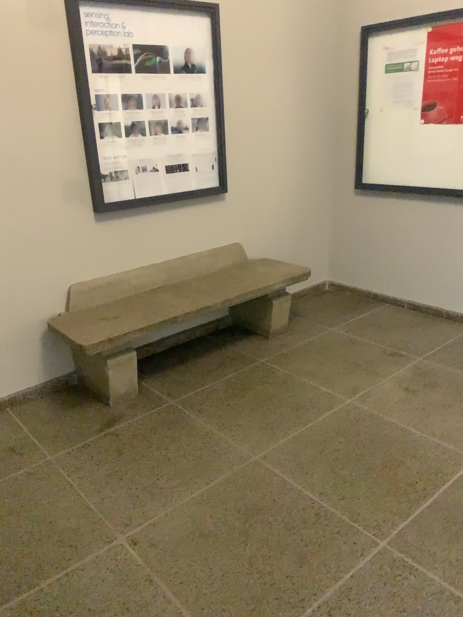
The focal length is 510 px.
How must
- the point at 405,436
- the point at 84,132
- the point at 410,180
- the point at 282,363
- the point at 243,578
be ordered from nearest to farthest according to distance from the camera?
1. the point at 243,578
2. the point at 405,436
3. the point at 84,132
4. the point at 282,363
5. the point at 410,180

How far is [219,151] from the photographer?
11.3 feet

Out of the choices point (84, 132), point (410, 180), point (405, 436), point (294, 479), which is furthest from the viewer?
point (410, 180)

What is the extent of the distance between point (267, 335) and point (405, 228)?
4.30ft

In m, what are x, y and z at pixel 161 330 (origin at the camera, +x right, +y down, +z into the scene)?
(-0.38, 0.16, 2.83)

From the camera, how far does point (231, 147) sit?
11.5ft

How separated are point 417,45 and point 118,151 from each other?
2.08 metres

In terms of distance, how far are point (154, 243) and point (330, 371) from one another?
1.36 meters

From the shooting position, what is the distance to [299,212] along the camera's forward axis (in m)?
4.07

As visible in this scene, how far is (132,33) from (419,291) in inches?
102

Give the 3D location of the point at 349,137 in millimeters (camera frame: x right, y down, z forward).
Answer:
(919, -1267, 3943)

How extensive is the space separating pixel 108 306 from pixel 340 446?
5.00 ft

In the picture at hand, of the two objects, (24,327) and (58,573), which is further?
(24,327)

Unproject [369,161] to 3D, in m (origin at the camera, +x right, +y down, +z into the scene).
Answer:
(1.05, -1.06, 3.88)

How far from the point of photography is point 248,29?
11.1ft

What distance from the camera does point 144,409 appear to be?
277cm

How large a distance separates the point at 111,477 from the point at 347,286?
2751mm

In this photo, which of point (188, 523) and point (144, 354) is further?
point (144, 354)

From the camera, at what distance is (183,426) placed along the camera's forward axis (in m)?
2.60

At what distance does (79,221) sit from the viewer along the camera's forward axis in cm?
292

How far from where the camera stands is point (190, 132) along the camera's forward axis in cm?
327

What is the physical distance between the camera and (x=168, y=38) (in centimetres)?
301

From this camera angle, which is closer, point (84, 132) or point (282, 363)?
point (84, 132)
